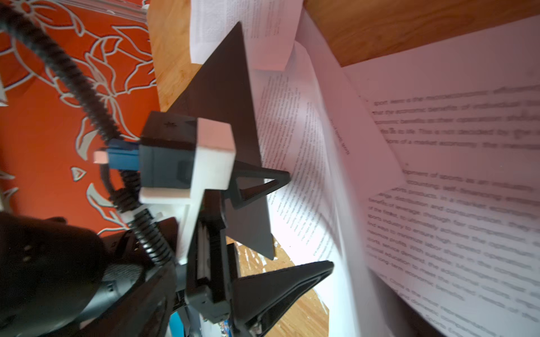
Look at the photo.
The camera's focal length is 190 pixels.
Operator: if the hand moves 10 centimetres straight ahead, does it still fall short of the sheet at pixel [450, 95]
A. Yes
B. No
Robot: B.
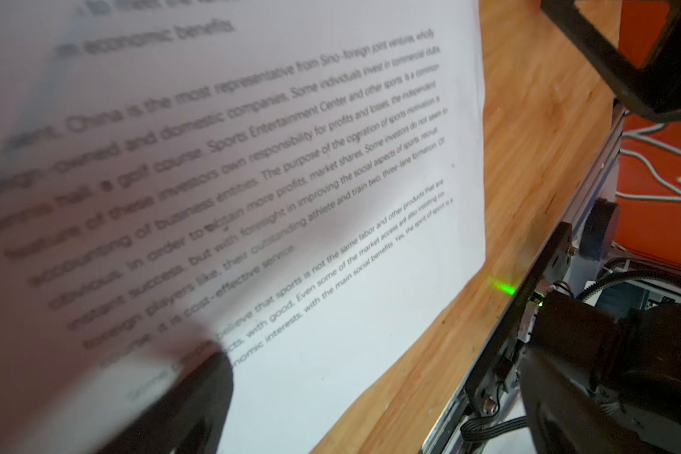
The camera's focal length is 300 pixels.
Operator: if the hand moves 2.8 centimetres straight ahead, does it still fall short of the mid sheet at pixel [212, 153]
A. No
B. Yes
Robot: A.
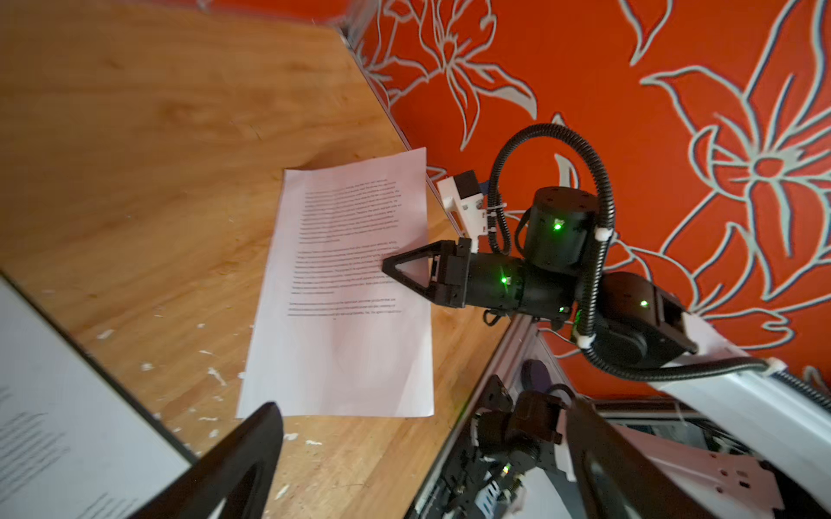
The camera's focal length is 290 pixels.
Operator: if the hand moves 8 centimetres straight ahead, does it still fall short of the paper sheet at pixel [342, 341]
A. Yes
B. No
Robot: A.
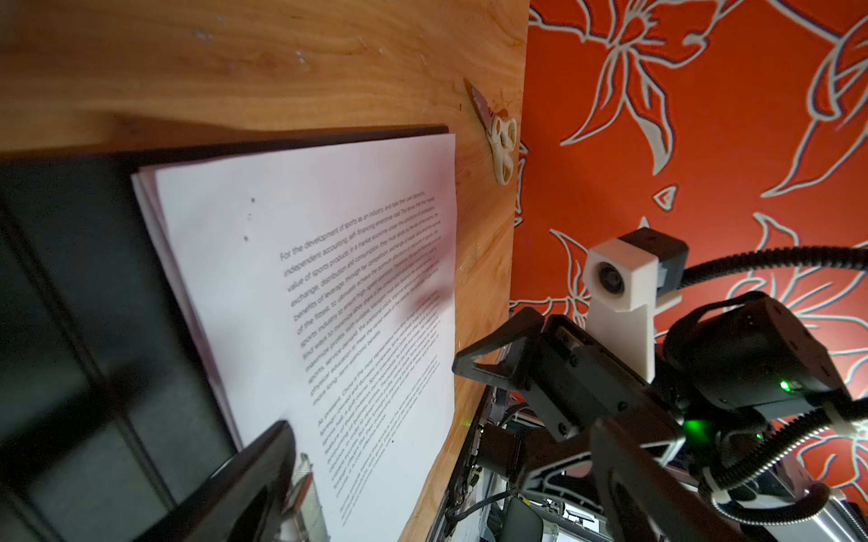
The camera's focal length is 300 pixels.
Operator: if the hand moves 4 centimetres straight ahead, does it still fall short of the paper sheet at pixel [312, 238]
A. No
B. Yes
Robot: B.
